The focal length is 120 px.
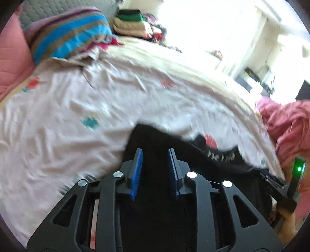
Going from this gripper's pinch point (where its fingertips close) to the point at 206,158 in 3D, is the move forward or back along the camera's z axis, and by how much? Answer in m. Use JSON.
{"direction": "forward", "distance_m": 0.056}

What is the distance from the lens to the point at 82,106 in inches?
8.94

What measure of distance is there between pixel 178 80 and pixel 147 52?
0.485m

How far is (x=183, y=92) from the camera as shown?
1.378 feet

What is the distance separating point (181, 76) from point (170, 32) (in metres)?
2.172

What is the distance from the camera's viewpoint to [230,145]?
0.316 m

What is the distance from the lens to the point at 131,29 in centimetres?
115.6

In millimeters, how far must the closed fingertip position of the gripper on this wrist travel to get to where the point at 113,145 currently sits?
95

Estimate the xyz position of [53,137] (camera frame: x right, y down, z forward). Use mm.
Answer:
(-182, 25, 157)

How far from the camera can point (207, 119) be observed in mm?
360

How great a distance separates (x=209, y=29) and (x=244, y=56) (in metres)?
1.009

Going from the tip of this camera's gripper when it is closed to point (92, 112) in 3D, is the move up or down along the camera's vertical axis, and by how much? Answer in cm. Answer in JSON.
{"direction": "up", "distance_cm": 5.8}

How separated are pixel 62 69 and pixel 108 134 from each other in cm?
32.4

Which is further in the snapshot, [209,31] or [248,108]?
[209,31]

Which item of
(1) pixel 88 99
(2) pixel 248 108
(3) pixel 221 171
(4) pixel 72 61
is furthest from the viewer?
(2) pixel 248 108

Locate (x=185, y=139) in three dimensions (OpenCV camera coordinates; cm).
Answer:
(7.1, 3.6, 26.8)

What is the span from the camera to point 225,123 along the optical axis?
1.263ft

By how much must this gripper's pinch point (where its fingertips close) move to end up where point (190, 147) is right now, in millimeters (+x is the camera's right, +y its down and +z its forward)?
(56, 2, 49)

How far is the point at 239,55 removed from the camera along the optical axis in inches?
73.59

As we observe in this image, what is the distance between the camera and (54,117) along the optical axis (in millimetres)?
174

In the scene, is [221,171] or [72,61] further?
[72,61]

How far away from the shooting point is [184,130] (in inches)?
10.96

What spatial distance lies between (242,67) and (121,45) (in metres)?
2.804

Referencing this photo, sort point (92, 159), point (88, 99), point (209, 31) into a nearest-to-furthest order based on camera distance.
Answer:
point (92, 159), point (88, 99), point (209, 31)

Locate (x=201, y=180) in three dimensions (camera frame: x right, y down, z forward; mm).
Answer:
(30, 37, 67)

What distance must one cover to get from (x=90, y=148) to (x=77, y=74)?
269mm
